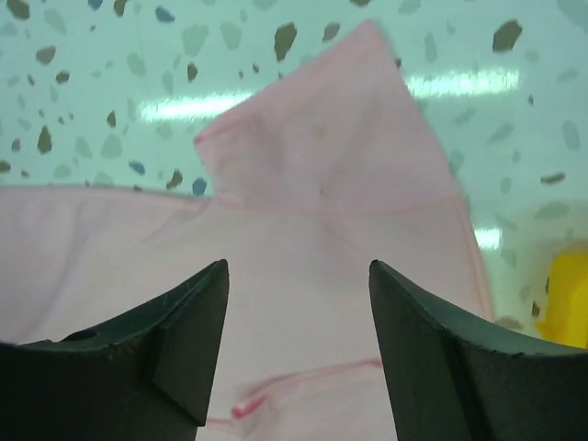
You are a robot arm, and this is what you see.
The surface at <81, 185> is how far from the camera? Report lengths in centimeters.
31.7

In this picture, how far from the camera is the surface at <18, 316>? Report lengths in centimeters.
38.4

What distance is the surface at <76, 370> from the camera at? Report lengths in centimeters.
4.9

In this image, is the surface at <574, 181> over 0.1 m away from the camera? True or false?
true

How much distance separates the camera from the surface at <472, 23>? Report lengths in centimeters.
22.0

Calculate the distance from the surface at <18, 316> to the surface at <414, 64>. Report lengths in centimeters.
45.4

